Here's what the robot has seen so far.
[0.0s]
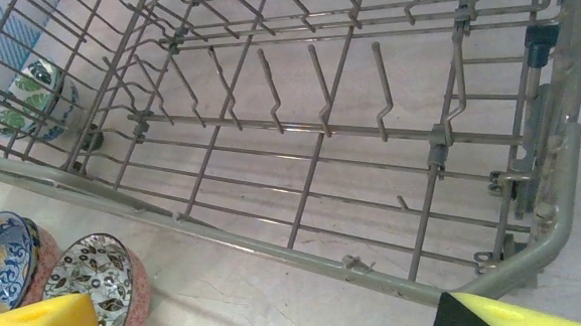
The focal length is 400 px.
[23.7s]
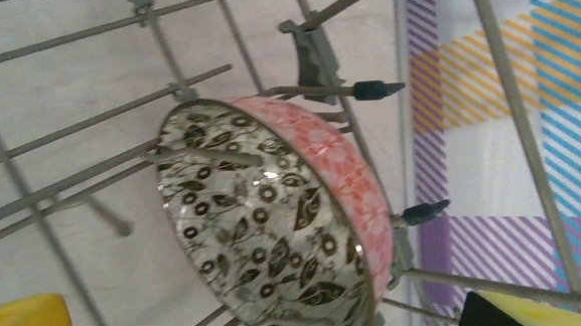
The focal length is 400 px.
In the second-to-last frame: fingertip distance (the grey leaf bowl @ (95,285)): 34 cm
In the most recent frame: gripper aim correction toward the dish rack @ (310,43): right by 2 cm, up by 4 cm
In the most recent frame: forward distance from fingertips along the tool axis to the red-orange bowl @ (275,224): 11 cm
